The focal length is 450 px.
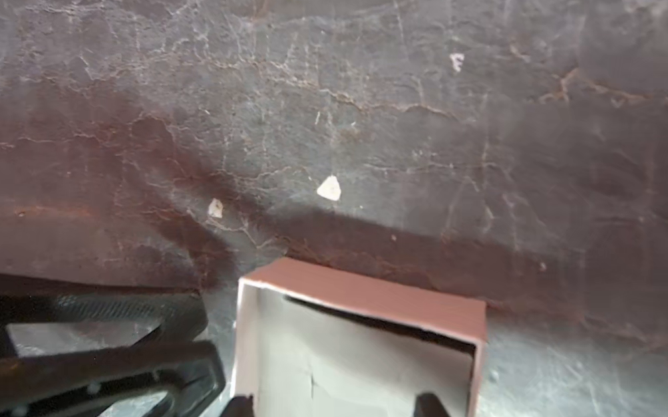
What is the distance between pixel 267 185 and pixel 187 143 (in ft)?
0.13

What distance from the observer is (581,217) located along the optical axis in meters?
0.14

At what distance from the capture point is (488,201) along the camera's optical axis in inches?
5.76

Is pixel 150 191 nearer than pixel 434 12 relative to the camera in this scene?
No

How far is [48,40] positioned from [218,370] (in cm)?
16.5

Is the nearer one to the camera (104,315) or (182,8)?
(104,315)

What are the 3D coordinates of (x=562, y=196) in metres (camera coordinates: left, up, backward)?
(-0.070, 0.004, -0.139)

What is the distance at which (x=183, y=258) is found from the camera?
0.18 metres

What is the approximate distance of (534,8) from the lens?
0.14 metres

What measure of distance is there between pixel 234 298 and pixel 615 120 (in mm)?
143

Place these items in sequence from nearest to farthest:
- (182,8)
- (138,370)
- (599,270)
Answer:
(138,370), (599,270), (182,8)

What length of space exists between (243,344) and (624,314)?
0.380ft

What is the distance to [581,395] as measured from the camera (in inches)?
5.65

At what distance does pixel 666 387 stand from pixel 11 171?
0.885 ft

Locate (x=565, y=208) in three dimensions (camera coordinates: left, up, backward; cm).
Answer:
(-7.1, 0.1, -14.0)

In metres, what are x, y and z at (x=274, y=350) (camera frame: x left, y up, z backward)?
(0.019, -0.042, -0.147)

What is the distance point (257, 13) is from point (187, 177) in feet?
0.22

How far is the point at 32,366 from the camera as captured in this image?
0.353ft

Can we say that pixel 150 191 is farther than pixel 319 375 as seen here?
Yes

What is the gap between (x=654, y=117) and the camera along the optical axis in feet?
0.43

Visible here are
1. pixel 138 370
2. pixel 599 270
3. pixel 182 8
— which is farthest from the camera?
pixel 182 8

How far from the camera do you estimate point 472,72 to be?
0.14m

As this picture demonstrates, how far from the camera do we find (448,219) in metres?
0.15
